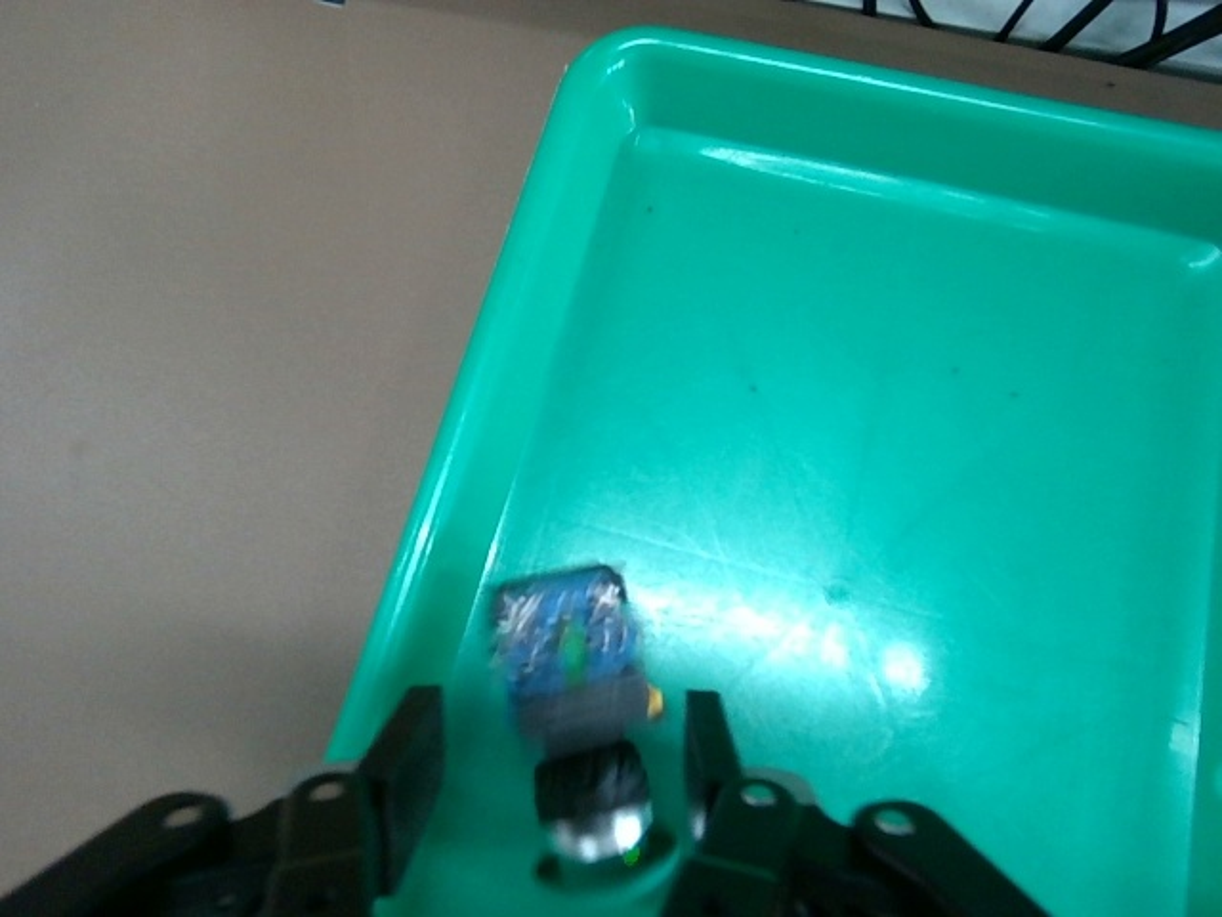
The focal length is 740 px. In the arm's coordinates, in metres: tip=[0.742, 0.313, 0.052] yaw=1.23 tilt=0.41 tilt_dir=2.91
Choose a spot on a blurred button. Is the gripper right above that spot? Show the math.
Blurred button: pixel (560, 642)
Going straight down, the gripper lands at: (574, 726)
Error right in the picture ≈ -0.003 m
Error up in the picture ≈ 0.020 m
Picture right, in the arm's axes = (cos(yaw), sin(yaw)) = (cos(1.23), sin(1.23)) = (0.334, 0.942)
Picture up, in the arm's axes = (-sin(yaw), cos(yaw)) = (-0.942, 0.334)
Move = error right × picture right + error up × picture up = -0.003 × (0.334, 0.942) + 0.020 × (-0.942, 0.334) = (-0.020, 0.004) m
Goal = tip + move = (0.742, 0.313) + (-0.020, 0.004) = (0.722, 0.317) m
Length of the move = √((-0.020)² + 0.004²) = 0.02040 m
Lined up (within 0.02 m)? 0.02040 ≥ 0.02, so no
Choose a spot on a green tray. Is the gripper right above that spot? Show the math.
Green tray: pixel (461, 480)
Going straight down, the gripper lands at: (574, 726)
Error right in the picture ≈ -0.035 m
Error up in the picture ≈ 0.068 m
Picture right, in the arm's axes = (cos(yaw), sin(yaw)) = (cos(1.23), sin(1.23)) = (0.334, 0.942)
Picture up, in the arm's axes = (-sin(yaw), cos(yaw)) = (-0.942, 0.334)
Move = error right × picture right + error up × picture up = -0.035 × (0.334, 0.942) + 0.068 × (-0.942, 0.334) = (-0.076, -0.010) m
Goal = tip + move = (0.742, 0.313) + (-0.076, -0.010) = (0.666, 0.303) m
Length of the move = √((-0.076)² + (-0.010)²) = 0.077 m
Lined up (within 0.02 m)? 0.077 ≥ 0.02, so no
